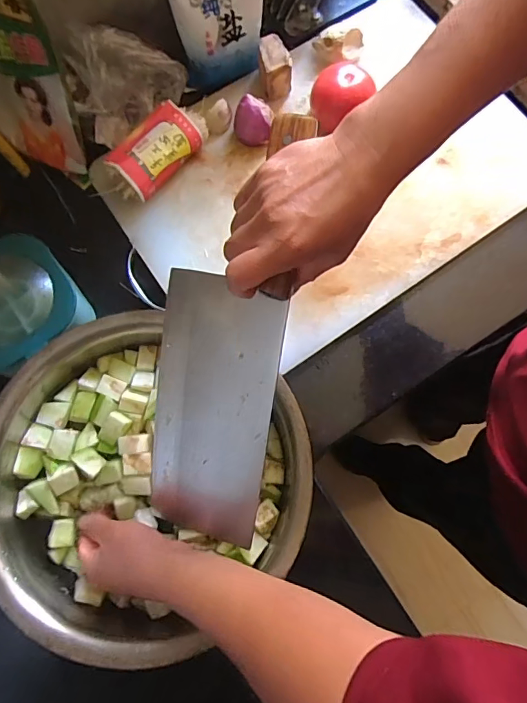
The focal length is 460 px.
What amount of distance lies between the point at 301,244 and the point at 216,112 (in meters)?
0.357

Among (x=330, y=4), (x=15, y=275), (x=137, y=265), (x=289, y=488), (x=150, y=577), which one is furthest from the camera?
(x=330, y=4)

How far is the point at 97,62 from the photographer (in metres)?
0.489

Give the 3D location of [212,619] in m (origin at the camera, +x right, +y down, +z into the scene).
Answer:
(-0.033, 0.177, 0.303)

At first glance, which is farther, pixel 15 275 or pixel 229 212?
pixel 229 212

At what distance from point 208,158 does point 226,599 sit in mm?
478

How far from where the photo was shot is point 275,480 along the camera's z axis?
1.368ft

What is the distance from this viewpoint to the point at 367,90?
1.720 ft

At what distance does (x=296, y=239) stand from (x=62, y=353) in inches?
9.98

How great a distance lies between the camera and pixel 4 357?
445 millimetres

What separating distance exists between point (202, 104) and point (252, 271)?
39.8 cm

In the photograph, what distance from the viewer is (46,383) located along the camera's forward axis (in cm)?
43.3

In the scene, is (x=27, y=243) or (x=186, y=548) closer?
(x=186, y=548)

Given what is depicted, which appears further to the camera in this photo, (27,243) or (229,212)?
(229,212)

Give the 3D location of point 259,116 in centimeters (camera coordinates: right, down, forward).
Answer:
(-0.5, -27.0, 52.9)

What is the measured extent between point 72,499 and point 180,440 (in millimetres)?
120

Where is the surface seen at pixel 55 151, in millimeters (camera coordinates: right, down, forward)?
(-244, -234, 537)

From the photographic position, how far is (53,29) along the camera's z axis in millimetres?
526

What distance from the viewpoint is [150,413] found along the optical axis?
43.0 centimetres

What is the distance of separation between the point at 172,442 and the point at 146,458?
0.034 m

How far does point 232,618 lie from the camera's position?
29.3 cm

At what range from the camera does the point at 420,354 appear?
20.72 inches

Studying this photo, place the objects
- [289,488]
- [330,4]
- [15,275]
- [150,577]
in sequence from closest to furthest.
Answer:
1. [150,577]
2. [289,488]
3. [15,275]
4. [330,4]
